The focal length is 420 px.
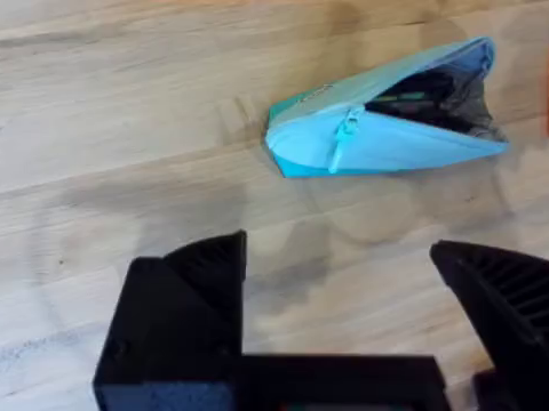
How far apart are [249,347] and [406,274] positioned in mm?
192

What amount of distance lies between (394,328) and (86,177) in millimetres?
360

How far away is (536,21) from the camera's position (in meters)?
0.53

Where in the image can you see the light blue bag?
[388,114]

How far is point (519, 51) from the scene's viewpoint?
0.52m

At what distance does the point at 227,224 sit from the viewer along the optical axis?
0.42m

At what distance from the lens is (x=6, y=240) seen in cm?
36.6

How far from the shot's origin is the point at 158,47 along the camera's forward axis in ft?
1.34

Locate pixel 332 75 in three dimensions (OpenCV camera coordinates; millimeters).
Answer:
(62, -140, 457)

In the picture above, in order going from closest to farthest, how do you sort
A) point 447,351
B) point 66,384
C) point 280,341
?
point 66,384 < point 280,341 < point 447,351

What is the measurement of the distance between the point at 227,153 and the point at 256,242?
0.10 m

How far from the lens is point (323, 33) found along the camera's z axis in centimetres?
45.5

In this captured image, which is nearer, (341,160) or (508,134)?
(341,160)

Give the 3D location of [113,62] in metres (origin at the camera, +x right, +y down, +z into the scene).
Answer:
(-0.156, -0.139, 0.396)

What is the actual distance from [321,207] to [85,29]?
294 mm

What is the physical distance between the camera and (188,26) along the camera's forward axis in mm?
416

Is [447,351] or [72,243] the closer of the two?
[72,243]

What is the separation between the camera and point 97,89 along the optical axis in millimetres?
391
